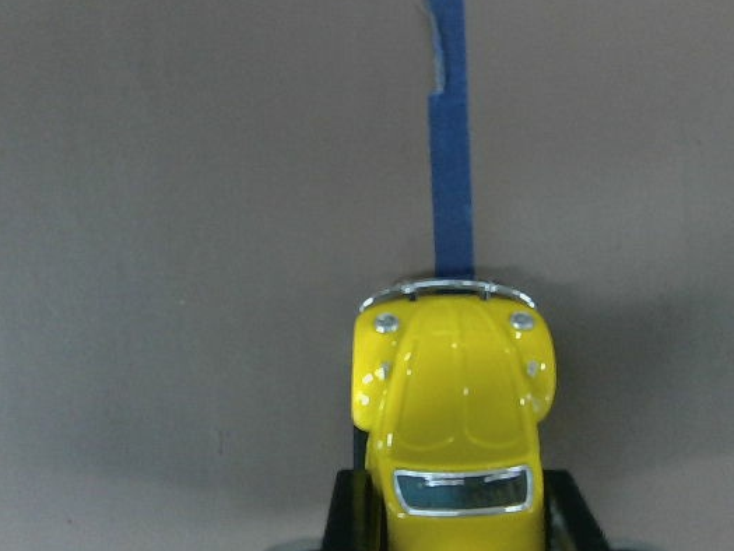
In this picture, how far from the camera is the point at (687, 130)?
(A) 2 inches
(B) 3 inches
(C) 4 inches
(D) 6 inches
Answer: D
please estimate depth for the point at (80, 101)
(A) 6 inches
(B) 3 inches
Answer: A
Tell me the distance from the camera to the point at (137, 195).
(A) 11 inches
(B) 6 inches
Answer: B
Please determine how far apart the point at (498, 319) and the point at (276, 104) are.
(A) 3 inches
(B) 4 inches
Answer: A
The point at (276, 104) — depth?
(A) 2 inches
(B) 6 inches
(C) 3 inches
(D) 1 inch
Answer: B
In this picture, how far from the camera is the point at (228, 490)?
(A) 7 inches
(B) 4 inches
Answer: A
